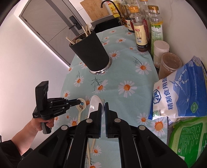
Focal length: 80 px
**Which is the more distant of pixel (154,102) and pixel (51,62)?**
pixel (51,62)

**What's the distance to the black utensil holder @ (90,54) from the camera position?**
about 26.0 centimetres

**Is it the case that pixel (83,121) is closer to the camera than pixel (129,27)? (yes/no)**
yes

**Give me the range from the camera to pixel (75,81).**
about 38.7 centimetres

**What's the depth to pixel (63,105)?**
about 22.5 centimetres

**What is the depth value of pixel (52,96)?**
about 133.7 centimetres

